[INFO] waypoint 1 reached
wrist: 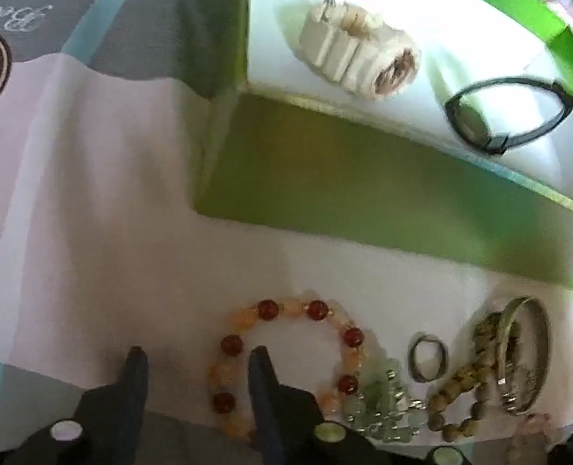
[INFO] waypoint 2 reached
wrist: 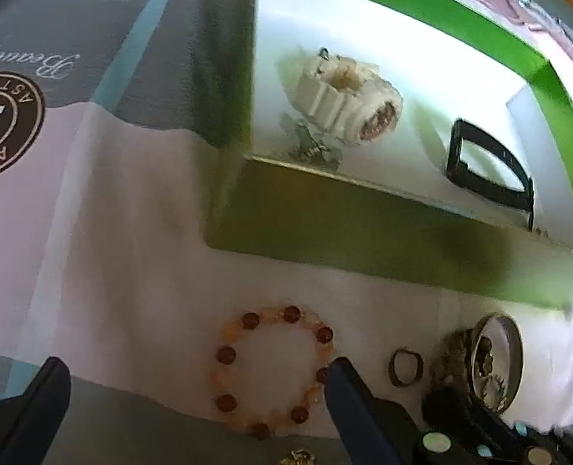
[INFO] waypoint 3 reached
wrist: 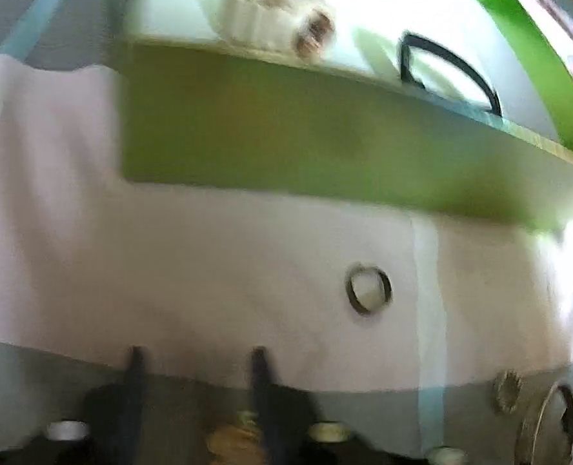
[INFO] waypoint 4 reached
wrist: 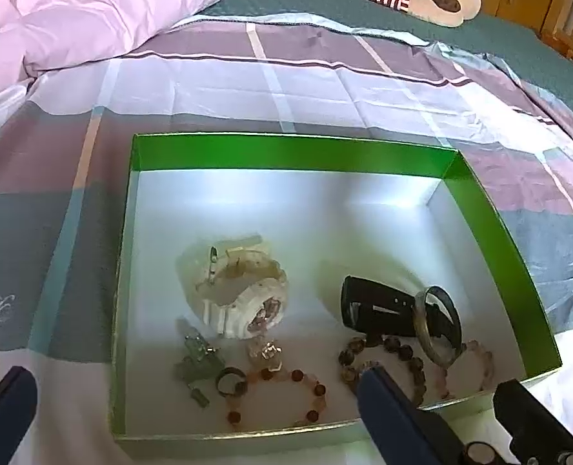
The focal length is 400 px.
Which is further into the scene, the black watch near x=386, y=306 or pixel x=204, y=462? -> black watch near x=386, y=306
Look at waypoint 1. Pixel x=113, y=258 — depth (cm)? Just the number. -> 12.9
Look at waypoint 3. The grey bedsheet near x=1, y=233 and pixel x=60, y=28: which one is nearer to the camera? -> grey bedsheet near x=1, y=233
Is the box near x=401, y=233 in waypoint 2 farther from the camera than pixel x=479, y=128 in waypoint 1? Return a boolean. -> False
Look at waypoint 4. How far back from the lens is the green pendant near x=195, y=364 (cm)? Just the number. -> 23.2
